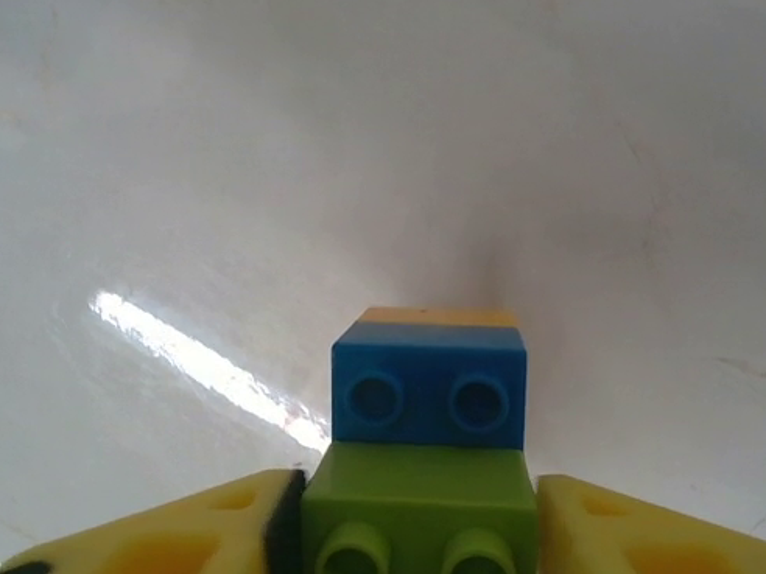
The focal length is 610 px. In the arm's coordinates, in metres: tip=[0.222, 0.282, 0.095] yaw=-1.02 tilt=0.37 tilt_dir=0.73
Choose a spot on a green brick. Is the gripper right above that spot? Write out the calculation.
Green brick: pixel (419, 534)
Where the gripper would land: (419, 500)
Offset right in the image ≈ 0.001 m
Offset up in the image ≈ 0.003 m
Image right, in the arm's axes = (cos(yaw), sin(yaw)) = (cos(-1.02), sin(-1.02)) = (0.523, -0.852)
Image up, in the arm's axes = (-sin(yaw), cos(yaw)) = (0.852, 0.523)
Move = offset right × image right + offset up × image up = 0.001 × (0.523, -0.852) + 0.003 × (0.852, 0.523) = (0.003, 0.001) m
Goal = tip + move = (0.222, 0.282) + (0.003, 0.001) = (0.225, 0.283) m
Distance to move = √(0.003² + 0.001²) = 0.003 m
Lined up (within 0.02 m)? 0.003 < 0.02, so yes
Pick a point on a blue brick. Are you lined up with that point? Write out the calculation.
Blue brick: pixel (408, 383)
Where the gripper would land: (419, 500)
Offset right in the image ≈ -0.002 m
Offset up in the image ≈ 0.018 m
Image right, in the arm's axes = (cos(yaw), sin(yaw)) = (cos(-1.02), sin(-1.02)) = (0.523, -0.852)
Image up, in the arm's axes = (-sin(yaw), cos(yaw)) = (0.852, 0.523)
Move = offset right × image right + offset up × image up = -0.002 × (0.523, -0.852) + 0.018 × (0.852, 0.523) = (0.014, 0.011) m
Goal = tip + move = (0.222, 0.282) + (0.014, 0.011) = (0.236, 0.293) m
Distance to move = √(0.014² + 0.011²) = 0.018 m
Lined up (within 0.02 m)? 0.018 < 0.02, so yes
